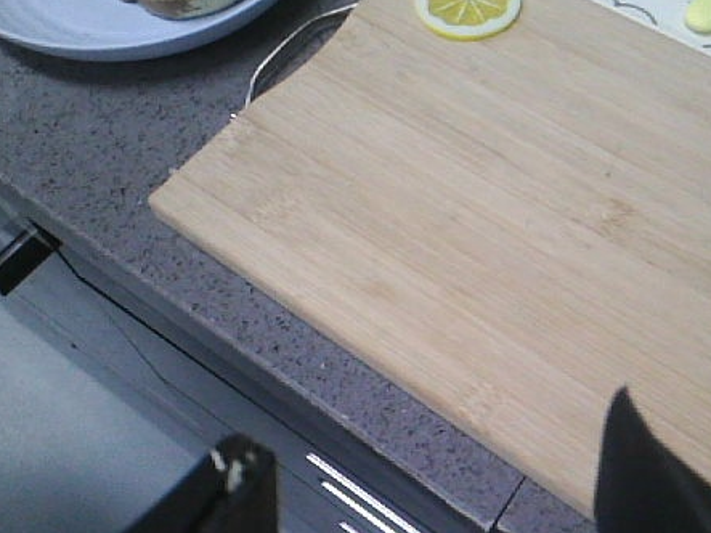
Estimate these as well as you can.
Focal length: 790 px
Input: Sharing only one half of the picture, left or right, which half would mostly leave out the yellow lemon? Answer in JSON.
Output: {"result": "left"}
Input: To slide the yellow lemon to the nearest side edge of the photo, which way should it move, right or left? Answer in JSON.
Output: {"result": "right"}
